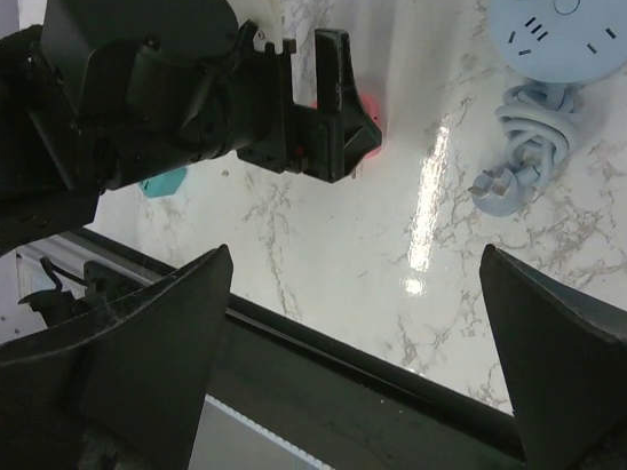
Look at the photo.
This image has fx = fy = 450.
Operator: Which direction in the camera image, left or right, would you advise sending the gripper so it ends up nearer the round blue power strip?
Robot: Right.
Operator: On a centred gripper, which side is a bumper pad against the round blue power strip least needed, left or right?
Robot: Left.
